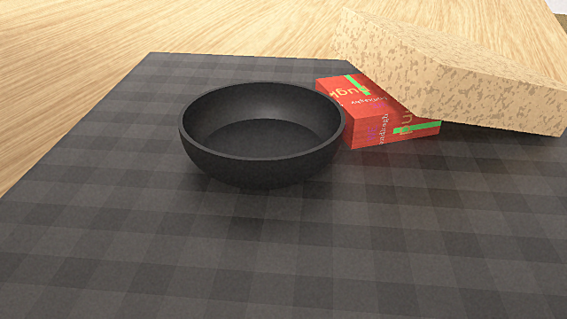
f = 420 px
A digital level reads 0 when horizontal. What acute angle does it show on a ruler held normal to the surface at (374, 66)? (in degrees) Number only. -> 16
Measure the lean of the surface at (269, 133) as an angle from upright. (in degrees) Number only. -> 90
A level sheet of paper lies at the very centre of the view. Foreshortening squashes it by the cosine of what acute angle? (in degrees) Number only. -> 56
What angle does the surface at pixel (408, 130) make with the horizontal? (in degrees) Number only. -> 90
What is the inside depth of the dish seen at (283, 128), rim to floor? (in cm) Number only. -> 3
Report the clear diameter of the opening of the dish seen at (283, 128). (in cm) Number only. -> 12
